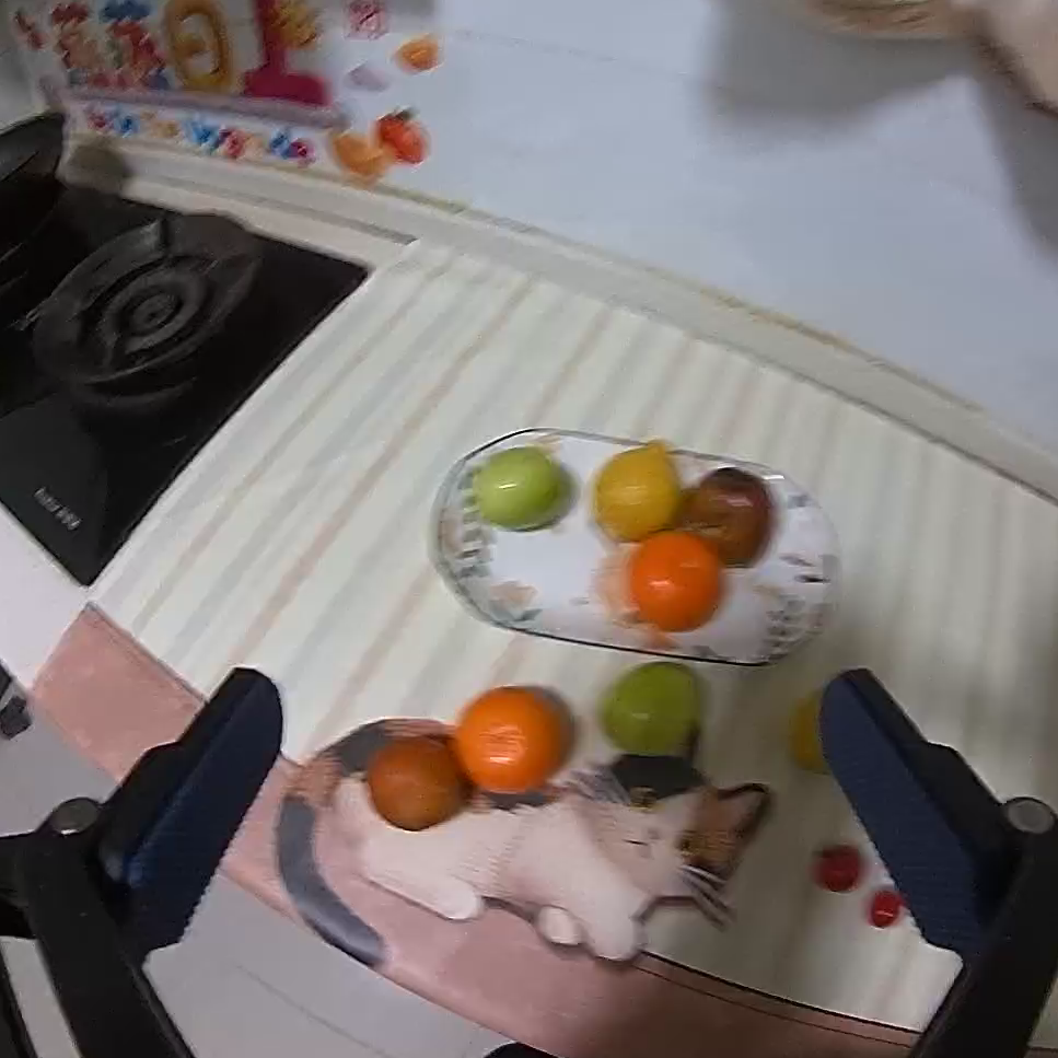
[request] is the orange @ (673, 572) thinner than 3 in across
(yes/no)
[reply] Yes.
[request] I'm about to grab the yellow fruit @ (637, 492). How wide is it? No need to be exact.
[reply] About 2 in.
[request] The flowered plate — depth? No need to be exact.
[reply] About 18 in.
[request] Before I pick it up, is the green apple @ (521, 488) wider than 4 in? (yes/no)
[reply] No.
